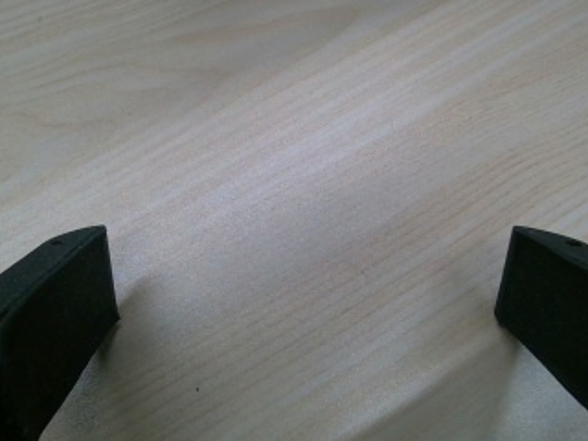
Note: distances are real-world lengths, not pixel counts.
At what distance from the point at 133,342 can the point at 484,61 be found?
146mm

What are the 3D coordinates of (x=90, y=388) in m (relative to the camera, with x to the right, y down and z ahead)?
(-0.049, 0.041, 0.093)

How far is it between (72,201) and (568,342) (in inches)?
4.92

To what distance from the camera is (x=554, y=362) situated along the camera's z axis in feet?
0.255

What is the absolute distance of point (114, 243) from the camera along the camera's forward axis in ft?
0.358

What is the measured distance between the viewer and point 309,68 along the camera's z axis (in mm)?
140

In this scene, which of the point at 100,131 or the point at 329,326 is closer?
the point at 329,326

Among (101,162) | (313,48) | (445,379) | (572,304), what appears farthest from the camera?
(313,48)

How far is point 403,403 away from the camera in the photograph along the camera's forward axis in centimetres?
9.5

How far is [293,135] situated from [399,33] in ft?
0.201

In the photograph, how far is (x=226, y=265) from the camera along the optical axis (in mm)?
108

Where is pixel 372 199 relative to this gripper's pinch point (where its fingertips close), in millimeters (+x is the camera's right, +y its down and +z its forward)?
(20, -14, 4)

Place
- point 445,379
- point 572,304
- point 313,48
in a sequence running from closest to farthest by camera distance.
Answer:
point 572,304
point 445,379
point 313,48

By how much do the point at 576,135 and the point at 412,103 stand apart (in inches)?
2.02

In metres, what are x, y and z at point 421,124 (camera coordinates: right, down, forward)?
(0.041, -0.031, 0.131)

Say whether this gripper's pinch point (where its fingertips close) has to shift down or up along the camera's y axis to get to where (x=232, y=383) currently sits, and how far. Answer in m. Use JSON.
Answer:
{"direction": "down", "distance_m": 0.032}

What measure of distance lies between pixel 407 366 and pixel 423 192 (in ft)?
0.164

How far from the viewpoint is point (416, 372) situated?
0.098 m

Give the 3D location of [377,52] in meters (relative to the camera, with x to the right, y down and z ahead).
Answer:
(0.030, -0.060, 0.145)

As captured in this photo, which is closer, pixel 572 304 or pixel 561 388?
pixel 572 304

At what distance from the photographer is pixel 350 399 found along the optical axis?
9.5cm

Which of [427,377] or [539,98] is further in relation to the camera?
[539,98]

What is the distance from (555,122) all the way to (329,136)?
0.241 feet

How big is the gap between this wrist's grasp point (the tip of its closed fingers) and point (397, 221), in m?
0.028

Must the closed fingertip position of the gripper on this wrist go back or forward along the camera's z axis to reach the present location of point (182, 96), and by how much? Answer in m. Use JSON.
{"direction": "forward", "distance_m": 0.019}

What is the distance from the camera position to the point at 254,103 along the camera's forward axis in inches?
5.22

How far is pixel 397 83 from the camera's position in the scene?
13.9 cm
